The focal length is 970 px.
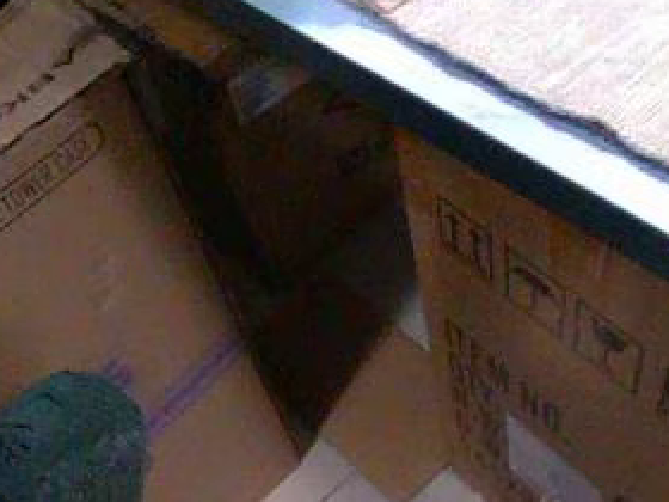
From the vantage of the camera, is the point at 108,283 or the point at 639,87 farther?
the point at 108,283

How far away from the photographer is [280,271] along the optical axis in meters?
1.04

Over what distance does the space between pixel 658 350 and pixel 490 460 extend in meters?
0.34

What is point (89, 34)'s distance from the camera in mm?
588

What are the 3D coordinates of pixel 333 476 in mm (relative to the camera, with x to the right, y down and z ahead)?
(-1, 218, 920)

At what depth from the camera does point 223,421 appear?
819mm

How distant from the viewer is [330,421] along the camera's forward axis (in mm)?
948

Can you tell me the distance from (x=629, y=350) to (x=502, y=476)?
32.8 centimetres

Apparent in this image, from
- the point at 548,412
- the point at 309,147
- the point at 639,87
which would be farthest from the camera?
the point at 309,147

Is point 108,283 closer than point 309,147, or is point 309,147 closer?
point 108,283

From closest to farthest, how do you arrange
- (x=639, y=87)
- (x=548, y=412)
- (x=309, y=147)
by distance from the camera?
1. (x=639, y=87)
2. (x=548, y=412)
3. (x=309, y=147)

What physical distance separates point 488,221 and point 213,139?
1.351 ft

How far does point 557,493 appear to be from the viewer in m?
0.72

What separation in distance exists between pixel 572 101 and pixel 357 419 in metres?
0.72

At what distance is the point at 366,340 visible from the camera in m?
1.00

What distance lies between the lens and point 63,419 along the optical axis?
0.286 feet

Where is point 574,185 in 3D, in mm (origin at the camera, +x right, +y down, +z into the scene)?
(61, -16, 244)

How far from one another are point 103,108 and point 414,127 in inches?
12.89

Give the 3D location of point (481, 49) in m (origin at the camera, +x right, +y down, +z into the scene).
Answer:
(0.042, -0.056, 0.276)

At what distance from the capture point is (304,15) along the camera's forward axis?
306 mm

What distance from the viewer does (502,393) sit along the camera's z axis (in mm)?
683

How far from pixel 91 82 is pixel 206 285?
0.644 feet
